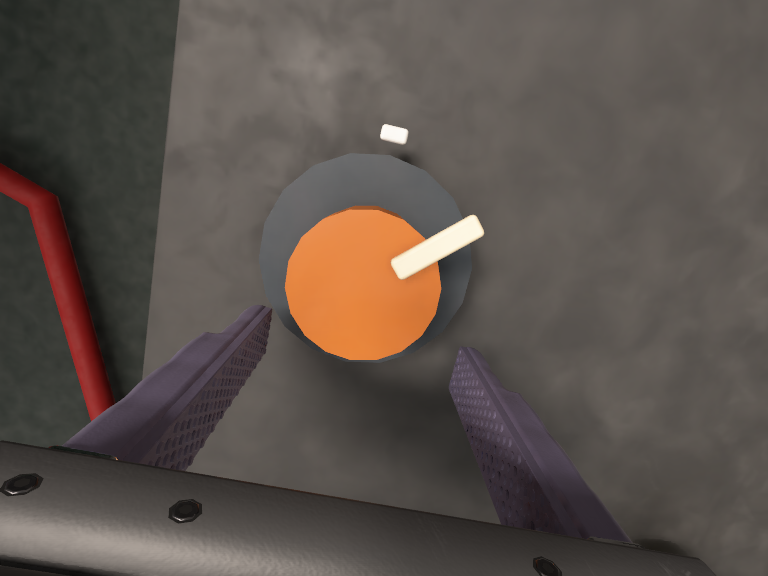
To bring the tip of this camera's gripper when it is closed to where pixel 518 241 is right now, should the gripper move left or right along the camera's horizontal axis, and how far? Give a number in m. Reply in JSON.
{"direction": "right", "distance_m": 0.095}

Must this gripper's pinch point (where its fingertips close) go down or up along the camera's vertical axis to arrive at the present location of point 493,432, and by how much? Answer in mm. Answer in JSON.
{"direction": "down", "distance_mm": 20}

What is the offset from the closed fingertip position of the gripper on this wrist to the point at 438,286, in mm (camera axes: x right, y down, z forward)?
(34, -31, -32)

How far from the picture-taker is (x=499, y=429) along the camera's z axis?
5.43 inches

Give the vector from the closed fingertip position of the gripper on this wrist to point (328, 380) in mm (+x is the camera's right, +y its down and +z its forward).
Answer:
(-27, 32, 71)

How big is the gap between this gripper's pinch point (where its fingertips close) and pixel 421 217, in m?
0.079

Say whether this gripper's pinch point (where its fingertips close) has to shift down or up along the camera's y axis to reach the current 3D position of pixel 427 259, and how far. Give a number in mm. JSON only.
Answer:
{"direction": "up", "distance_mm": 42}

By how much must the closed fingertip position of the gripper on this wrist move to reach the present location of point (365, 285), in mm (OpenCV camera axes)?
(3, -32, -33)

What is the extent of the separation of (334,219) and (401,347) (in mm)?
62

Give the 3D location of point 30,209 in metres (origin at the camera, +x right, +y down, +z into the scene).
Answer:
(-0.889, -0.197, 1.030)

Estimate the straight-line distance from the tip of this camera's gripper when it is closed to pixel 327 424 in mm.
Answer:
105

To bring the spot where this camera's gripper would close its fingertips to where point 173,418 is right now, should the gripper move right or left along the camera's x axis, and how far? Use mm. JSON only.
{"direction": "left", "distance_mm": 42}

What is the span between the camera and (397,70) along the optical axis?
23.4 cm

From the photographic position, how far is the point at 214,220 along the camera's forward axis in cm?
25.1

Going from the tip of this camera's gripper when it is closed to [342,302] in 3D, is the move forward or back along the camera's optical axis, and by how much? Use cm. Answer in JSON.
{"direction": "back", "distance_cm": 3.1}

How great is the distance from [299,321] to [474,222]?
8.4cm

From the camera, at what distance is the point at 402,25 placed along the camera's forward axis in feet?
0.750

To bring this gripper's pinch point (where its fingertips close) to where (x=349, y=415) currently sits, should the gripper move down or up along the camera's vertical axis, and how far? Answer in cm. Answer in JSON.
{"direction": "down", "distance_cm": 5.7}

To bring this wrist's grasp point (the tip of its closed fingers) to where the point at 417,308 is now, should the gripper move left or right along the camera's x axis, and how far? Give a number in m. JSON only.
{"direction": "right", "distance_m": 0.025}

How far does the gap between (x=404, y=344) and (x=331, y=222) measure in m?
0.061
